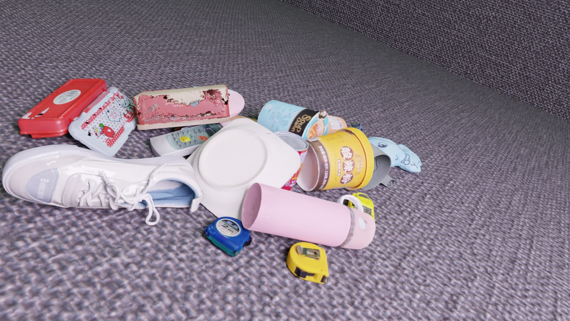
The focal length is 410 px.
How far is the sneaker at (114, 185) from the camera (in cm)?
52.8
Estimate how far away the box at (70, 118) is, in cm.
70.9
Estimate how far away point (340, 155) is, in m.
0.70
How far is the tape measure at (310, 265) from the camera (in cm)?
56.0
